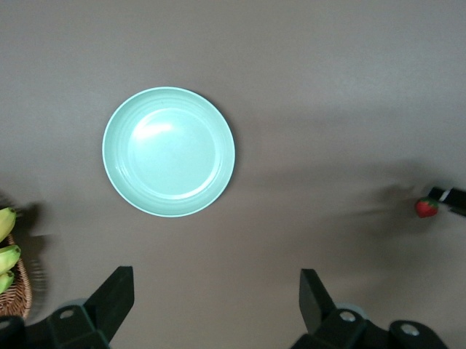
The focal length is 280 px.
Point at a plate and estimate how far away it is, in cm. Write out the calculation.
Position in the image: (169, 145)
Edge pixels: (103, 151), (234, 151)
Apparent span = 234 - 103 = 131 px
Physical span: about 19.9 cm
Distance = focal length * physical span / apparent span = 280 * 19.9 / 131 = 42.5 cm
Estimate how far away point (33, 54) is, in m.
0.41
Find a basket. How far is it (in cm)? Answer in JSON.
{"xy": [17, 298], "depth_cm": 47.3}
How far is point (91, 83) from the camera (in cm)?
42.1
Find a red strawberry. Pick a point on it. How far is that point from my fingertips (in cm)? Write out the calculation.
Where the fingertips would meet: pixel (217, 284), depth: about 16.4 cm
Red strawberry: pixel (426, 206), depth: about 48.4 cm
Ahead = object depth - fingertip depth = 48.4 - 16.4 = 32.0 cm
Right of the fingertips: about 34.1 cm
Down from the fingertips: about -1.2 cm
Total distance = sqrt(ahead^2 + right^2 + down^2) = sqrt(32.0^2 + 34.1^2 + (-1.2)^2) = 46.8 cm
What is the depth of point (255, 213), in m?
0.48
